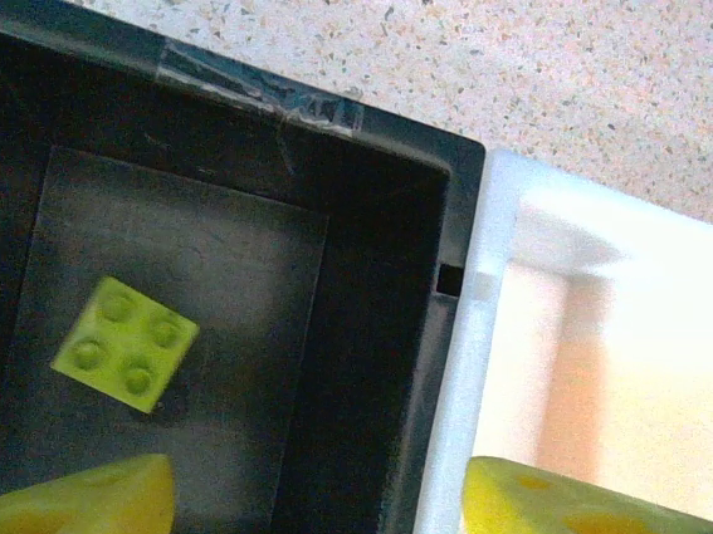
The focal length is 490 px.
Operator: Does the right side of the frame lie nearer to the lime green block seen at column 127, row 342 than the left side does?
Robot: No.
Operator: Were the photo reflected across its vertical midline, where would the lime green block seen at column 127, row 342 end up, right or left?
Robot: Right.
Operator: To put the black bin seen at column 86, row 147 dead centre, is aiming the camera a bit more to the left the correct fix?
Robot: Yes.
